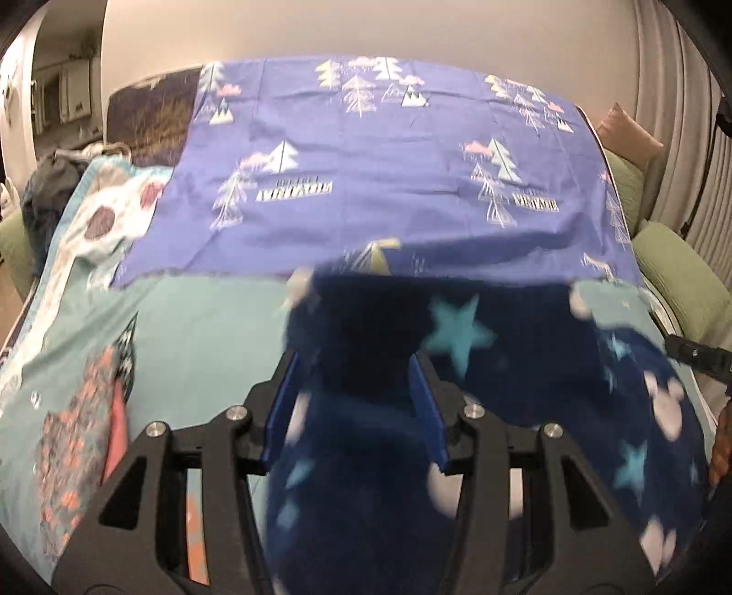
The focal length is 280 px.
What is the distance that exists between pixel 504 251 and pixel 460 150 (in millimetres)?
297

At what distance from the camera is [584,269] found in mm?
506

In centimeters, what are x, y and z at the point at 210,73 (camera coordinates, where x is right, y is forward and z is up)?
(-47.5, 62.4, 71.9)

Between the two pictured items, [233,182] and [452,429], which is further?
[233,182]

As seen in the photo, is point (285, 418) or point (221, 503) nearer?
point (221, 503)

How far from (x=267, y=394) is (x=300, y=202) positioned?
49.4 centimetres

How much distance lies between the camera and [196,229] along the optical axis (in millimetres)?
504

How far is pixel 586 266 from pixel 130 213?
1165mm

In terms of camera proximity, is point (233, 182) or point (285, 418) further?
point (233, 182)

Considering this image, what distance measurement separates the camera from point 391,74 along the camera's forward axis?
68.8cm

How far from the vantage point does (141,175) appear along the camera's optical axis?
602 millimetres

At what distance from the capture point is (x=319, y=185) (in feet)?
1.829

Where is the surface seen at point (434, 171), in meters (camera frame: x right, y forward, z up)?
(0.181, 0.574, 0.267)

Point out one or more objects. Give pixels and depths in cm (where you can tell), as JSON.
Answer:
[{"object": "dark blue fleece garment", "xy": [526, 375]}, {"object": "teal patterned bedspread", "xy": [206, 330], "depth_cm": 27.9}, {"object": "folded floral orange garment", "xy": [78, 449]}]

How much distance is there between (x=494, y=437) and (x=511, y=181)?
28.22 inches

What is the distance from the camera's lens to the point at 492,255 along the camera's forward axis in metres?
0.490

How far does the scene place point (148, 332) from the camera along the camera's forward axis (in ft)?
0.944

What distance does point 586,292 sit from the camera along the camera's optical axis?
0.388m
